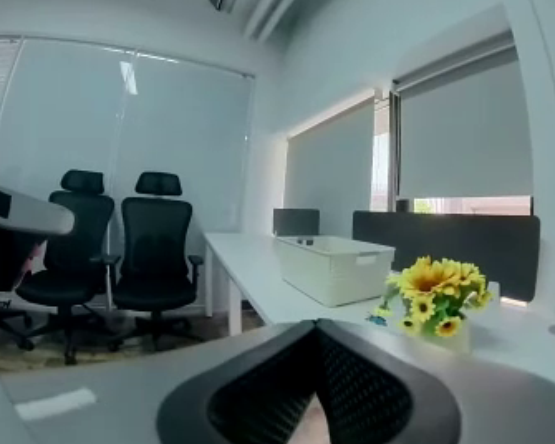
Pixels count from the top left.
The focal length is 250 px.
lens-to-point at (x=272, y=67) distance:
2.36 meters.
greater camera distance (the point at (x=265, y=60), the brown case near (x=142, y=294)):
Brown case not found.
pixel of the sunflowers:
(x=438, y=292)
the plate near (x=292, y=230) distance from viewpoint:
Not visible.
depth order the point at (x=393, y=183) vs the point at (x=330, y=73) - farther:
The point at (x=330, y=73).
